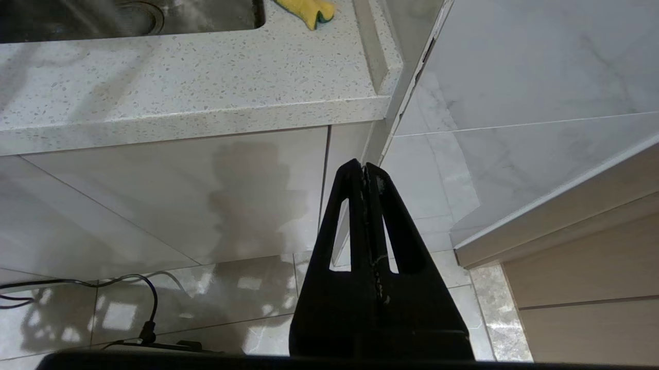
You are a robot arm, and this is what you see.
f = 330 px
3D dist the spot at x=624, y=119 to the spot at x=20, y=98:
608 mm
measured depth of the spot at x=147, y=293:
952 mm
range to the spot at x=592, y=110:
349 mm
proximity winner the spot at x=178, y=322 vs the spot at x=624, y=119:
the spot at x=624, y=119
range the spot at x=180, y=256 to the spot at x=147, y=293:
232 mm
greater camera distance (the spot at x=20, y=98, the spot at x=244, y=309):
the spot at x=244, y=309
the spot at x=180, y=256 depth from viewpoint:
833 mm
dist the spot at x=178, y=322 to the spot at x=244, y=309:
183 mm
